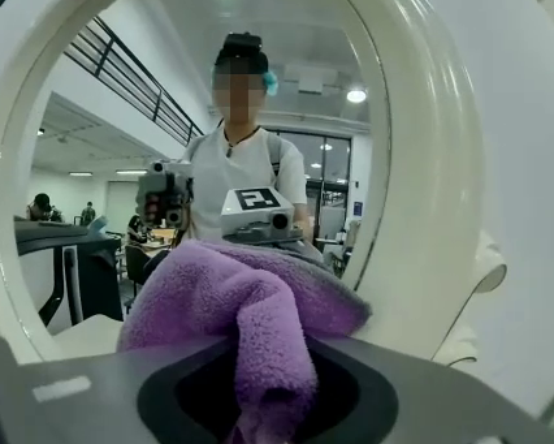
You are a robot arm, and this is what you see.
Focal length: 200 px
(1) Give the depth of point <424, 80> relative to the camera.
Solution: About 8.6 centimetres
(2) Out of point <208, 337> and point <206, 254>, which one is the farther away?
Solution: Point <206, 254>
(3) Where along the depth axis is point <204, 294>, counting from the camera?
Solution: About 9.6 centimetres
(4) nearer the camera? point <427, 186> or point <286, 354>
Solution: Point <286, 354>
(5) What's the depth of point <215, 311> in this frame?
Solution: About 9.3 centimetres
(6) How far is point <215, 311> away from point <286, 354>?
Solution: About 4.5 centimetres
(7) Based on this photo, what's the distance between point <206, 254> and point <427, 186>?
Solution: About 13.1 centimetres
